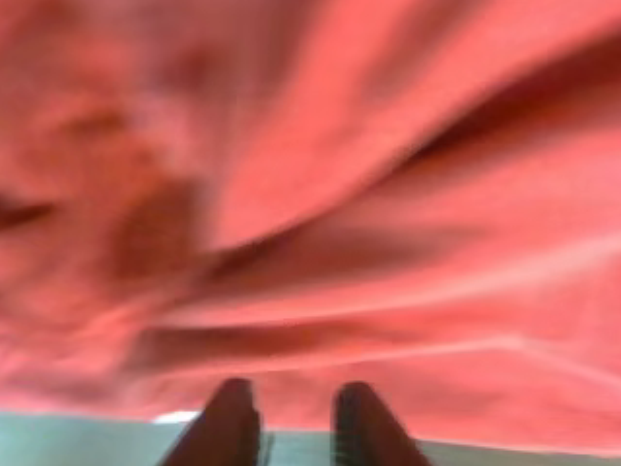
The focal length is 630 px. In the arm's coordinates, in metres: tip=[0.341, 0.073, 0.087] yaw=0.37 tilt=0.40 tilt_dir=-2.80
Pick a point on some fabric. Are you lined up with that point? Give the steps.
Fabric: at (418, 113)
Where the gripper would land: (419, 195)
Error right in the picture: about -0.001 m
Error up in the picture: about 0.023 m
Picture right, in the arm's axes = (cos(yaw), sin(yaw)) = (cos(0.37), sin(0.37)) = (0.932, 0.362)
Picture up, in the arm's axes = (-sin(yaw), cos(yaw)) = (-0.362, 0.932)
Move = error right * picture right + error up * picture up = -0.001 * (0.932, 0.362) + 0.023 * (-0.362, 0.932) = (-0.009, 0.021) m
New position = tip + move = (0.341, 0.073) + (-0.009, 0.021) = (0.332, 0.094) m
Length of the move = sqrt((-0.009)^2 + 0.021^2) = 0.023 m
Lined up (within 0.02 m)? 0.023 >= 0.02, so no
